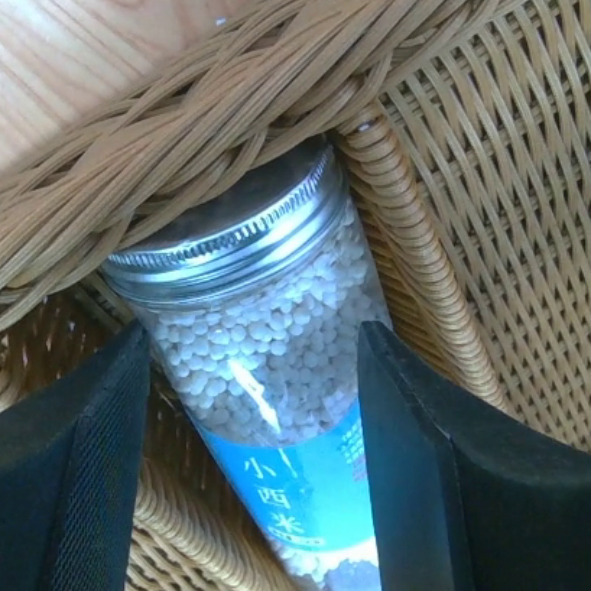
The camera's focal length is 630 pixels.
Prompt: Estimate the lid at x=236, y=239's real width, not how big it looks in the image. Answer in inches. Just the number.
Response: 0.7

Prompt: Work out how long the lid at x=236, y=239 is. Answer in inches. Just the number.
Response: 1.9

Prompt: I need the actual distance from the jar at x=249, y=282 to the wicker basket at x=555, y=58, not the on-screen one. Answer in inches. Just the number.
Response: 4.8

